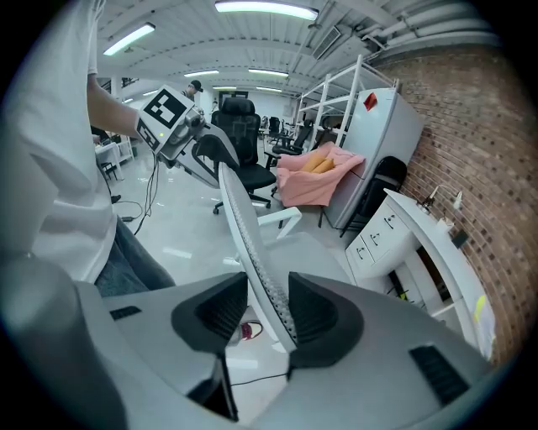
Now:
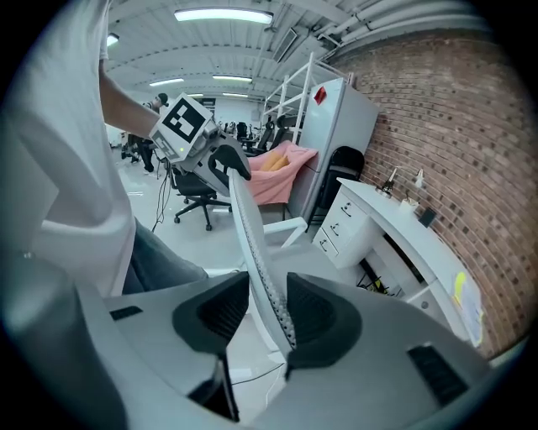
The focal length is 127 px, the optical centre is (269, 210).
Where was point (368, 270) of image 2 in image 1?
[396, 283]
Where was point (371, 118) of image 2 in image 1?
[417, 130]
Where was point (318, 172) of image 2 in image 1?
[363, 179]
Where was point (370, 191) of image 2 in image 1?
[412, 205]
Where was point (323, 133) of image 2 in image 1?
[371, 141]
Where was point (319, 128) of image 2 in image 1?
[368, 135]
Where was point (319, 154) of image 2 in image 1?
[367, 161]
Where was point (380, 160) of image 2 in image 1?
[421, 174]
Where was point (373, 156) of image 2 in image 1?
[415, 169]
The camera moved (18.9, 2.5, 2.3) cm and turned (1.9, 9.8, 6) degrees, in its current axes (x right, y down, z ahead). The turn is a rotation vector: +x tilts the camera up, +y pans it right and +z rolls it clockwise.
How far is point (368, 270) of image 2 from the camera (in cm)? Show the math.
In image 1: (396, 283)
Lens distortion: too large to triangulate
Estimated depth ~ 102.1 cm
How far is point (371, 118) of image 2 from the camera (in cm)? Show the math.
In image 1: (417, 130)
Lens distortion: too large to triangulate
Estimated depth ~ 86.7 cm
